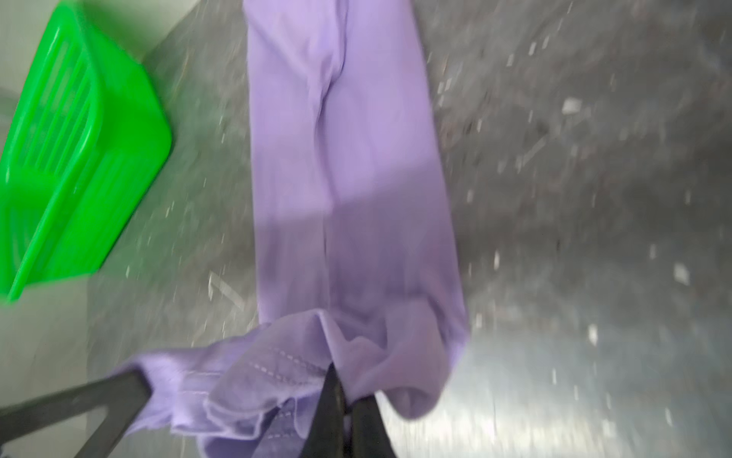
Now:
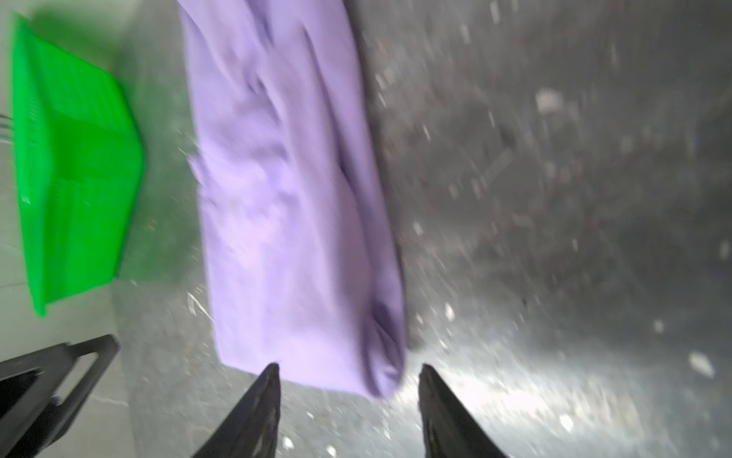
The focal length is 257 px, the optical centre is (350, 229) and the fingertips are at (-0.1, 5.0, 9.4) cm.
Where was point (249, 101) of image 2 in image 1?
[323, 91]
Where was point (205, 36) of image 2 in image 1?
[275, 38]
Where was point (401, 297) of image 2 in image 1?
[456, 255]
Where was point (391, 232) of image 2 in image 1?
[449, 200]
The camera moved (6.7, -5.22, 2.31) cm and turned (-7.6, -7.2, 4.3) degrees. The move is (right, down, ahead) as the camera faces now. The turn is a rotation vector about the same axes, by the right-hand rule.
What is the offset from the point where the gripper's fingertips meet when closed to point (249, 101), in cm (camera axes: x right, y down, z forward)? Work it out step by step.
Match in image 1: (323, 91)
Lens distortion: small
Corrected for the turn = (323, 91) rotated by (7.6, 7.2, -4.3) degrees = (342, 46)
Shift in x = 342 − 249 = 93 px
Pixels from centre = 342 − 350 = -8 px
Depth = (focal length × move right − pixels from centre × move ahead) ÷ shift = (257 × 6.7 − (-8) × 2.31) ÷ 93 = (1721.9 − (-18.48)) ÷ 93 = 1740.38 ÷ 93 = 18.7 cm
Right of the camera ≈ -7.3 cm
Down from the camera ≈ -8.7 cm
Offset = (right, down, depth) − fingertips = (-7.3, -8.7, 18.7) − (-0.1, 5.0, 9.4) = (-7.2, -13.7, 9.3) cm
Would the fingertips close on that exact spot? no
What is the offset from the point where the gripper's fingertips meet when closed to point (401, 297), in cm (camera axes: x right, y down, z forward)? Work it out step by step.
Match in image 1: (456, 255)
Lens distortion: small
Corrected for the turn = (456, 255) rotated by (7.6, 7.2, -4.3) degrees = (496, 212)
Shift in x = 496 − 401 = 95 px
Pixels from centre = 496 − 350 = 146 px
Depth = (focal length × move right − pixels from centre × move ahead) ÷ shift = (257 × 6.7 − 146 × 2.31) ÷ 95 = (1721.9 − 337.26) ÷ 95 = 1384.64 ÷ 95 = 14.6 cm
Right of the camera ≈ 2.9 cm
Down from the camera ≈ 3.6 cm
Offset = (right, down, depth) − fingertips = (2.9, 3.6, 14.6) − (-0.1, 5.0, 9.4) = (3.0, -1.4, 5.2) cm
Would the fingertips close on that exact spot? no
